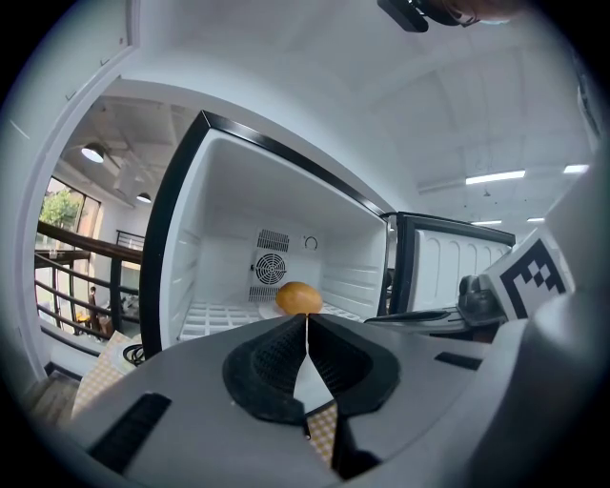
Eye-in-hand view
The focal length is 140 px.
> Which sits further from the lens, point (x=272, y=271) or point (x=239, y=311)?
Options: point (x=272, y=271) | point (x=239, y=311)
point (x=272, y=271)
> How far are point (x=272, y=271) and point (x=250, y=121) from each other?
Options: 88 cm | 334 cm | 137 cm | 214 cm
137 cm
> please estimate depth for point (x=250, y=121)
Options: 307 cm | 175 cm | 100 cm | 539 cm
100 cm
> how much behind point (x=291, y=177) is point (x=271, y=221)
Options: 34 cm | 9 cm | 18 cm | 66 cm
18 cm
